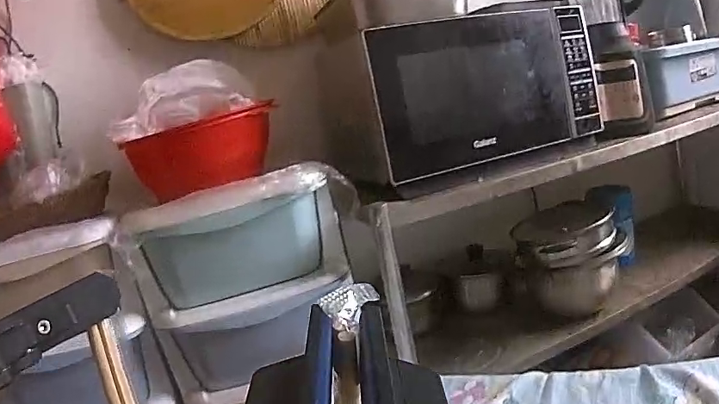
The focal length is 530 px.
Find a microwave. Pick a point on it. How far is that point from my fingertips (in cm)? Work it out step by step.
Where the fingertips would meet: pixel (348, 339), depth ≈ 12.9 cm
Microwave: pixel (423, 99), depth ≈ 84.3 cm
Forward = object depth - fingertip depth = 84.3 - 12.9 = 71.4 cm
Right of the fingertips ≈ 12.7 cm
Down from the fingertips ≈ -18.8 cm
Distance = sqrt(forward^2 + right^2 + down^2) = sqrt(71.4^2 + 12.7^2 + (-18.8)^2) = 74.9 cm
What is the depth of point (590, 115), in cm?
94.7
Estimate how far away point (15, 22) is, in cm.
95.5
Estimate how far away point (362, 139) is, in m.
0.91
